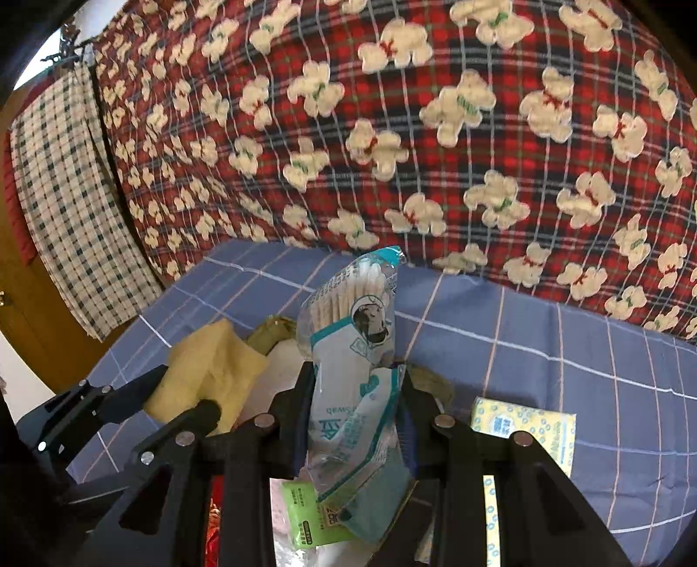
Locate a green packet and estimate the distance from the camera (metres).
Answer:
(304, 514), 0.123 metres

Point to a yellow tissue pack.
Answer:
(522,428)

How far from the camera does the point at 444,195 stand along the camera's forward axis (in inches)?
10.66

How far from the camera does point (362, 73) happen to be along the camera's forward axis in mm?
198

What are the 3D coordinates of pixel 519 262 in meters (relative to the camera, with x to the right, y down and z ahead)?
(0.213, -0.048, 0.290)

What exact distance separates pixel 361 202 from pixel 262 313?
0.641ft

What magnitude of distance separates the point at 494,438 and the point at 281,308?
12.45 inches

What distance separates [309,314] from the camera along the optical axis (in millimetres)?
134

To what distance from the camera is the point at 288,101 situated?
0.249 metres

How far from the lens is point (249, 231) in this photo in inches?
20.18

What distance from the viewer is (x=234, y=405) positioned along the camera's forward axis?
12.3 centimetres

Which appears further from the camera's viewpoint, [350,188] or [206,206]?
[206,206]

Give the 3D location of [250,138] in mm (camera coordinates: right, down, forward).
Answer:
(-144, -229, 311)

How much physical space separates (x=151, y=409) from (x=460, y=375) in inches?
10.22

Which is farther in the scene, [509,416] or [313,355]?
[509,416]

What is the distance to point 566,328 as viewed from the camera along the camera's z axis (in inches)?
10.05

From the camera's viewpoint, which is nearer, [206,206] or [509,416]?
[509,416]

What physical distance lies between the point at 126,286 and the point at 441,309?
3.244 ft

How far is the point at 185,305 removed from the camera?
0.383 m
